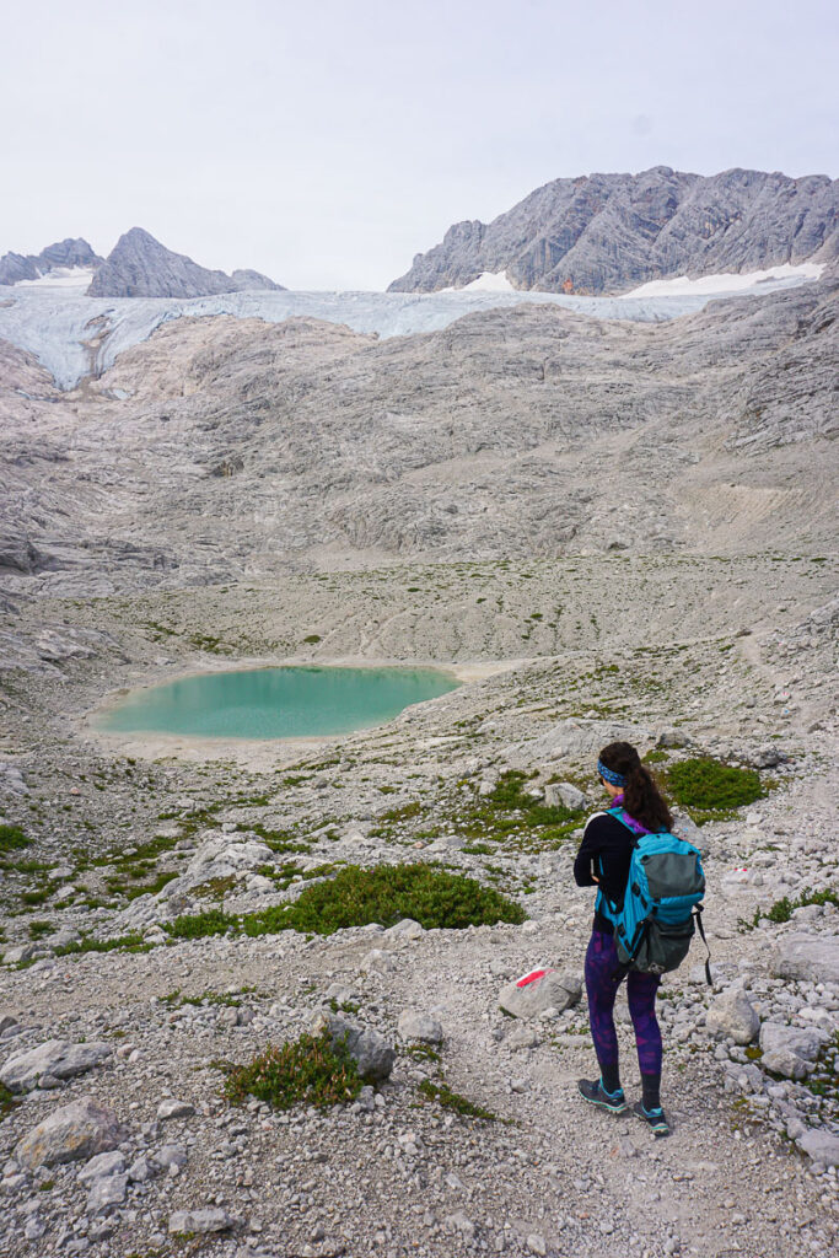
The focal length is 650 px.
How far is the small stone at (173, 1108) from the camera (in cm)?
637.5
